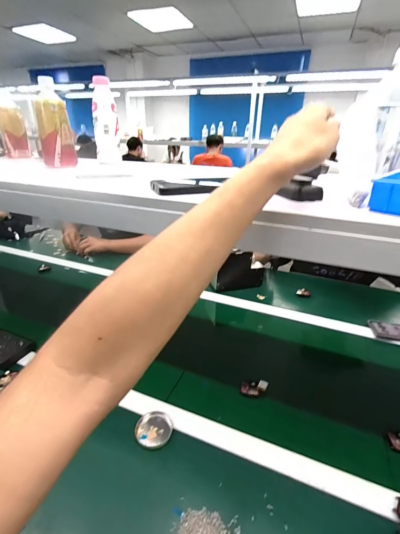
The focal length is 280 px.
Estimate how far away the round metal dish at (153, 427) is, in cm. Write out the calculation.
Edge pixels: (134, 430), (173, 430)
True span ~ 7.2 cm
Apparent span = 173 - 134 = 39 px
Distance from the camera = focal length * true span / apparent span = 280 * 7.2 / 39 = 51.7 cm
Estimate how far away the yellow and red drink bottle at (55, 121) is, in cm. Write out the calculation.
Edge pixels: (44, 76), (62, 167)
True span ~ 21.3 cm
Apparent span = sqrt((62 - 44)**2 + (167 - 76)**2) = 93 px
Distance from the camera = focal length * true span / apparent span = 280 * 21.3 / 93 = 64.1 cm
